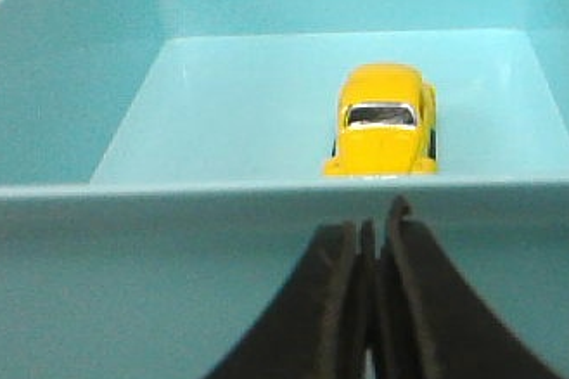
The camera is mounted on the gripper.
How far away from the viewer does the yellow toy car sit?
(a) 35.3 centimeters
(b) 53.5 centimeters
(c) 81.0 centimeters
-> (a) 35.3 centimeters
